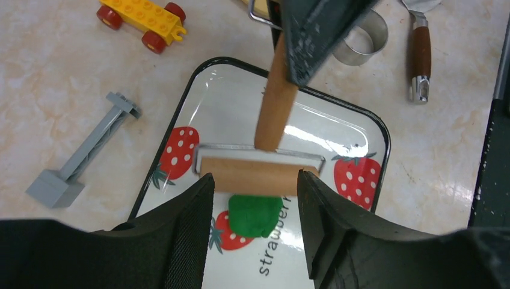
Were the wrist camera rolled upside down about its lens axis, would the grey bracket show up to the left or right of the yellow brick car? Right
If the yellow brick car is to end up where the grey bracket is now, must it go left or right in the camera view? Left
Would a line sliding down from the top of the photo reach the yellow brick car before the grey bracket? Yes
